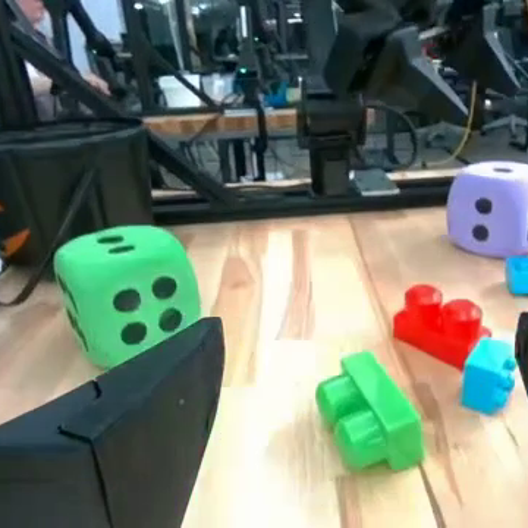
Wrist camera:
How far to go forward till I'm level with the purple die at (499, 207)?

350 millimeters

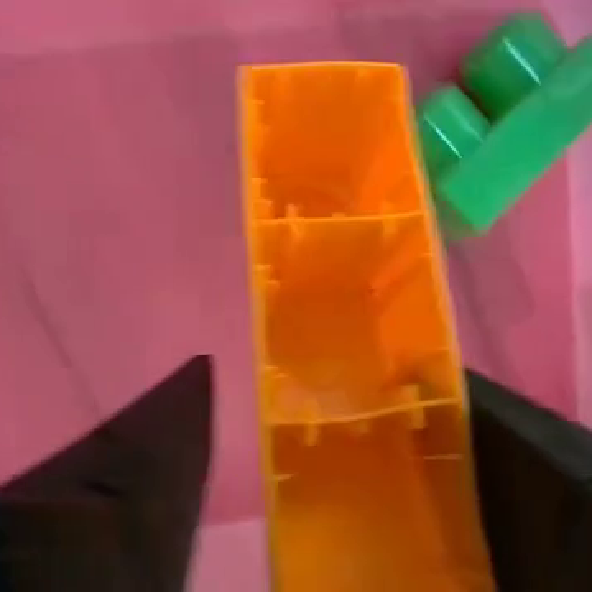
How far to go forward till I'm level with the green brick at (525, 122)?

64 millimeters

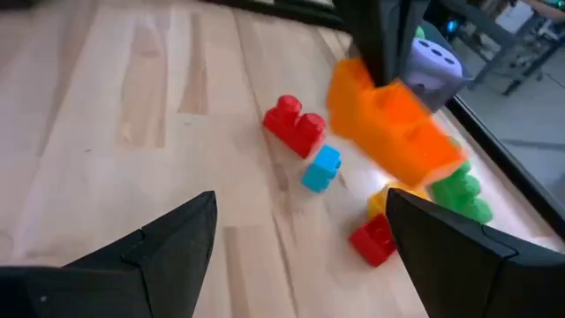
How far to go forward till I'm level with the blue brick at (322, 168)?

145 millimeters

